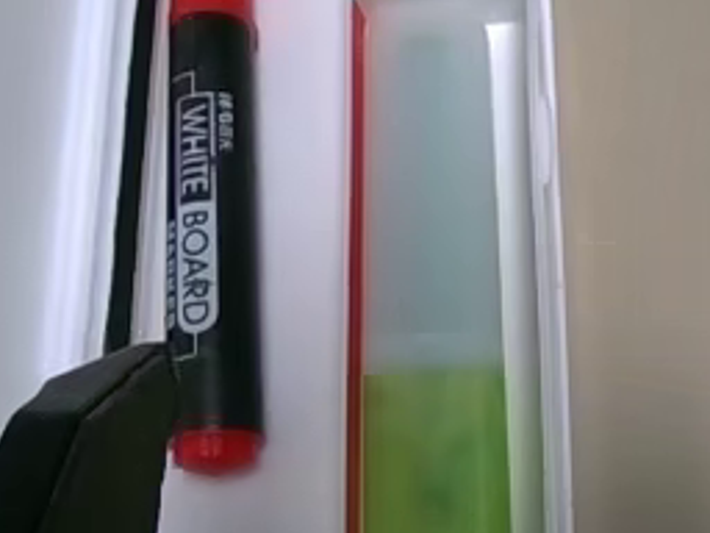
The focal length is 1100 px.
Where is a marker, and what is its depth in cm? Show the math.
Pixel: (212, 262)
Endpoints: (169, 188), (253, 186)
Apparent size = sqrt((253 - 169)^2 + (188 - 186)^2) = 84 px
Physical size: about 1.6 cm
Depth = focal length * physical size / apparent size = 1100 * 1.6 / 84 = 21.0 cm
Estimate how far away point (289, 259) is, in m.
0.216
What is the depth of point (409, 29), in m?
0.222
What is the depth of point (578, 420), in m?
0.199
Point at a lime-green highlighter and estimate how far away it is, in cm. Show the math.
Pixel: (434, 328)
Endpoints: (367, 298), (500, 295)
Apparent size = sqrt((500 - 367)^2 + (298 - 295)^2) = 133 px
Physical size: about 2.5 cm
Depth = focal length * physical size / apparent size = 1100 * 2.5 / 133 = 20.7 cm
